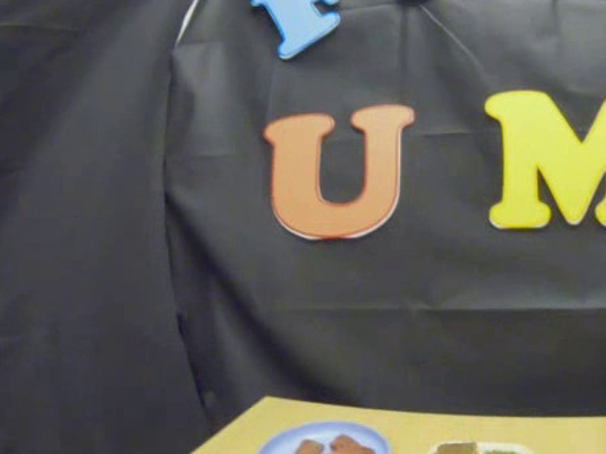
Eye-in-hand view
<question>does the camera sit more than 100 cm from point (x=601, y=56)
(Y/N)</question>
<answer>N.</answer>
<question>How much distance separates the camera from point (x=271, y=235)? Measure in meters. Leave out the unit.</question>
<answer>0.888</answer>
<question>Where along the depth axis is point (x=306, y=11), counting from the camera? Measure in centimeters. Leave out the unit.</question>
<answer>89.0</answer>
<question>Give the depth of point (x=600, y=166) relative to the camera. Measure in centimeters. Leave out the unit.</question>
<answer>63.1</answer>
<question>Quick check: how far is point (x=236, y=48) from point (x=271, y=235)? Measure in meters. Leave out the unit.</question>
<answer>0.529</answer>
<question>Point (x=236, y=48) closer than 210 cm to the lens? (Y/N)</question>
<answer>Y.</answer>
